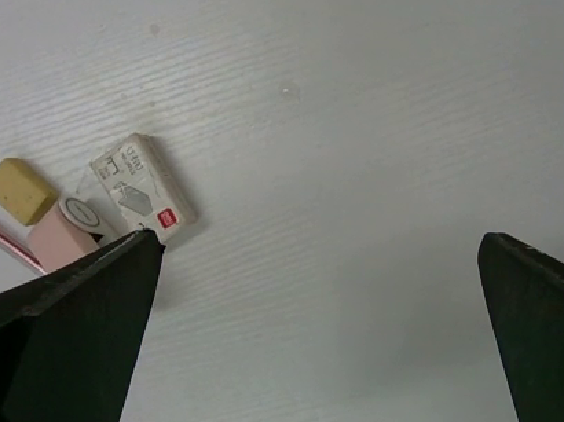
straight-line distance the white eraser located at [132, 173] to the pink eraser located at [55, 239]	48 mm
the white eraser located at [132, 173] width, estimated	30 mm
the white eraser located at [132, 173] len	53 mm
